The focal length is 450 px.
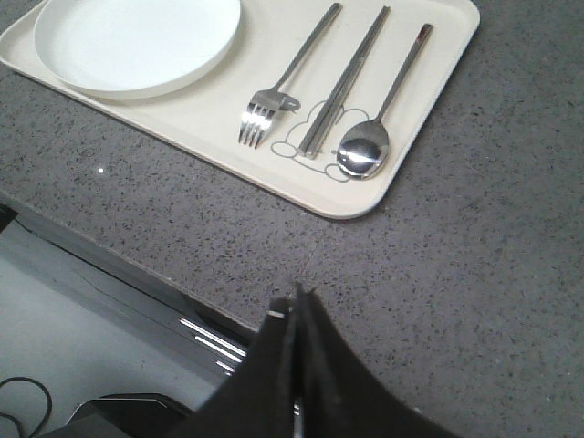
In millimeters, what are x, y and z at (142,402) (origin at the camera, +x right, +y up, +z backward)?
(-348, -462, -1076)

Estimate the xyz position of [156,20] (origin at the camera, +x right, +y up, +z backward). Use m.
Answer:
(-0.123, 0.175, -0.421)

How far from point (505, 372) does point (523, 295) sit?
0.051 metres

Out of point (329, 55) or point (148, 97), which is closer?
point (148, 97)

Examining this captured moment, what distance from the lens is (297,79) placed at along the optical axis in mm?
384

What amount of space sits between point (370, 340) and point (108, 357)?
110.7 centimetres

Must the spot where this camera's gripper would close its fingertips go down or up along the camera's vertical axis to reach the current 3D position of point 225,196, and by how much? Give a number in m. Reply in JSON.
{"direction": "up", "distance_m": 0.041}

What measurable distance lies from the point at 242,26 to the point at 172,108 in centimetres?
11.0

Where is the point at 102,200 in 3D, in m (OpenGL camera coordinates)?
(-0.138, 0.006, -0.335)

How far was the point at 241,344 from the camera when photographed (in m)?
0.339

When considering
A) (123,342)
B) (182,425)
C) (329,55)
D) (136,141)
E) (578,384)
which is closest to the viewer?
(182,425)

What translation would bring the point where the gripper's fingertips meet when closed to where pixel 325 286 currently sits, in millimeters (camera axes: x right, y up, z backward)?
(21, -20, -179)

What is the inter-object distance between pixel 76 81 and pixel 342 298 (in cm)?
28.7

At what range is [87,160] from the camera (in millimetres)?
353

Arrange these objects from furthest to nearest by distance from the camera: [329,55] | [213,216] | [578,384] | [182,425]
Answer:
1. [329,55]
2. [213,216]
3. [578,384]
4. [182,425]

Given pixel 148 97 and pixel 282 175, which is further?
pixel 148 97

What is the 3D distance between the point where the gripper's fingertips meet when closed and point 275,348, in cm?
3.0

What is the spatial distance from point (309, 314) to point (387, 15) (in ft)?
1.269

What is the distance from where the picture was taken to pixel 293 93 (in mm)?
377

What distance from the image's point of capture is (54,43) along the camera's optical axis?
0.407 metres

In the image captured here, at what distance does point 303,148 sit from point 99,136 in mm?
165

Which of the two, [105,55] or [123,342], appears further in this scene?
[123,342]

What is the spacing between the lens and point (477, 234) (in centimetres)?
30.8

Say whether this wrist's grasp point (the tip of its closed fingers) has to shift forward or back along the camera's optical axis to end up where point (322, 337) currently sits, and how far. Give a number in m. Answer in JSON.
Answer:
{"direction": "back", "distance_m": 0.026}

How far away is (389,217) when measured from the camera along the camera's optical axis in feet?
1.043

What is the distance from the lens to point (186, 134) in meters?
0.359

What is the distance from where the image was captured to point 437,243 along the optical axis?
0.306 metres
